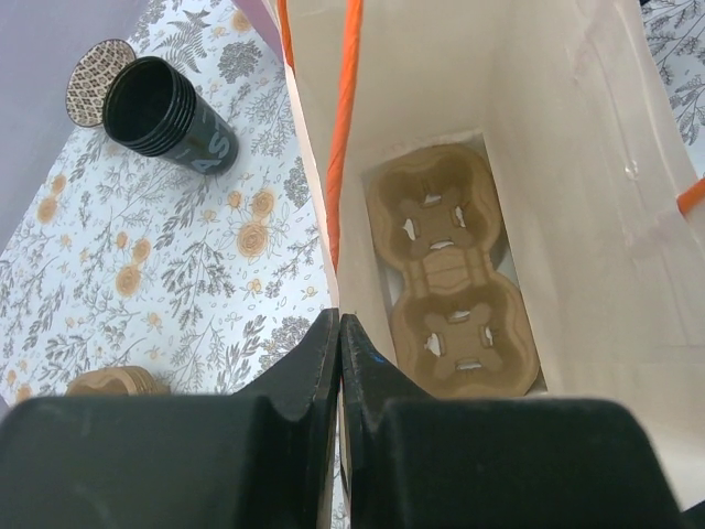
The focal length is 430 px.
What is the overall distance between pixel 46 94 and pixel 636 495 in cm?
76.0

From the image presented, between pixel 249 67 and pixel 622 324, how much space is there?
1.575 feet

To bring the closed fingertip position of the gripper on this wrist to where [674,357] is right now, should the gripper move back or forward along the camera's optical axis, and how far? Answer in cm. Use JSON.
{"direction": "forward", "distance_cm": 2.3}

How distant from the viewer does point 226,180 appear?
0.501 m

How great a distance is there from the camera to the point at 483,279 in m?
0.329

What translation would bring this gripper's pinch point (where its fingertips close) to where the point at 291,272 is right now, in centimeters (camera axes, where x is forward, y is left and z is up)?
(30.1, 5.3, 1.4)

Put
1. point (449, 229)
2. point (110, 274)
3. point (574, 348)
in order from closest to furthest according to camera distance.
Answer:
point (574, 348) < point (449, 229) < point (110, 274)

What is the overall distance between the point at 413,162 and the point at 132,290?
37.9 cm

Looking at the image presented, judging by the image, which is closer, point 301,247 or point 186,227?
point 301,247

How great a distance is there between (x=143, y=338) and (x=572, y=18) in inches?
19.79

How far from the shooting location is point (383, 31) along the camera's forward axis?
23.4 cm

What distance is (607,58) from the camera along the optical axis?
17.8 centimetres

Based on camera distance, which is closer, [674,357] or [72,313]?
[674,357]

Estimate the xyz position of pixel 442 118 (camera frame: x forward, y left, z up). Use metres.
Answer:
(0.316, -0.072, 0.110)

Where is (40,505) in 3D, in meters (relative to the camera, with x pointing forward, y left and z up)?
(0.029, 0.020, -0.016)

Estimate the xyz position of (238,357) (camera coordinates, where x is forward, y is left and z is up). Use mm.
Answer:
(456, 111, -94)

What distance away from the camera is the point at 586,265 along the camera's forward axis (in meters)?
0.233

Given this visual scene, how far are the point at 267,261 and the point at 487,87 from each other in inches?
10.85

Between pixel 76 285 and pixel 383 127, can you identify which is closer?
pixel 383 127

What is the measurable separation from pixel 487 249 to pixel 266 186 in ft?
0.843

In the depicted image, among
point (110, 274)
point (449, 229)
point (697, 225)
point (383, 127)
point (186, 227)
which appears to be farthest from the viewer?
point (110, 274)

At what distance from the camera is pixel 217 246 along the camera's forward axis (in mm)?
490

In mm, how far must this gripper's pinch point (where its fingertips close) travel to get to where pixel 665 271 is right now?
132

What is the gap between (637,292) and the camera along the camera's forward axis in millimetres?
190

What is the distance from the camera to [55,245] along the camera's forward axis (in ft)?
1.946

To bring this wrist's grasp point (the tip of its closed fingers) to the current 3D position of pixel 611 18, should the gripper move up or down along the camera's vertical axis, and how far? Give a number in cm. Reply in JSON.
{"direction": "up", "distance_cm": 11.9}

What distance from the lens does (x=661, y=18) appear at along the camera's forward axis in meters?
0.362
